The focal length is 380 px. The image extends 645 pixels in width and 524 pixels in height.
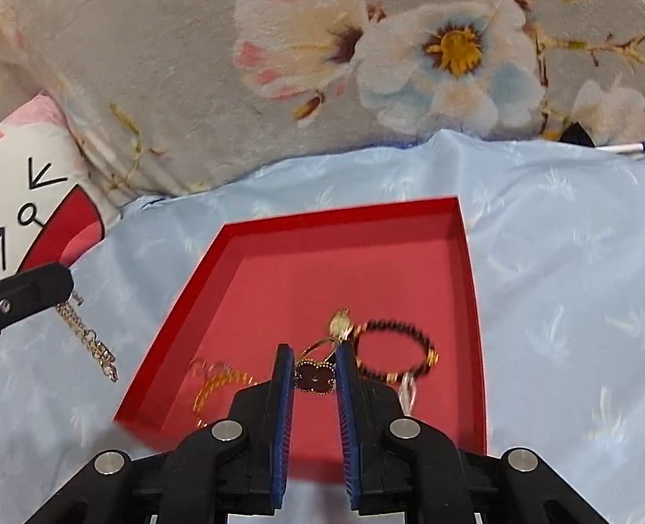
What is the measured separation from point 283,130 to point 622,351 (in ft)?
1.522

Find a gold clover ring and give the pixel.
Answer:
[314, 377]

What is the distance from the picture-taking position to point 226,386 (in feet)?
0.954

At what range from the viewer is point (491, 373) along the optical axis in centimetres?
24.2

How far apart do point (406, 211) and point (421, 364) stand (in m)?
0.148

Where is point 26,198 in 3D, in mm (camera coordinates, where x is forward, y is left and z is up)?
(464, 464, 100)

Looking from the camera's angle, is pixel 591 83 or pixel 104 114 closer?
pixel 591 83

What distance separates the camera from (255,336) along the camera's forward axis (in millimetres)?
329

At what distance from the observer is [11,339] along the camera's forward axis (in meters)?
0.428

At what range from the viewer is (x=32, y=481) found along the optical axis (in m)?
0.234

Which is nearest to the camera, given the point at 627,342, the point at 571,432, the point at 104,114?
the point at 571,432

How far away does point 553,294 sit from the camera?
10.56 inches

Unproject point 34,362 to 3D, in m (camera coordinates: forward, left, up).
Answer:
(0.372, 0.362, -0.127)

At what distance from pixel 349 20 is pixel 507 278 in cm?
31.0

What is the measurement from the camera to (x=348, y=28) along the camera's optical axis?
36.6 centimetres

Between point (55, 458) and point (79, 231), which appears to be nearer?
point (55, 458)

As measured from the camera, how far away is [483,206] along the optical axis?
1.157ft

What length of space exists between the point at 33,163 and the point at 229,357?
48.9 cm
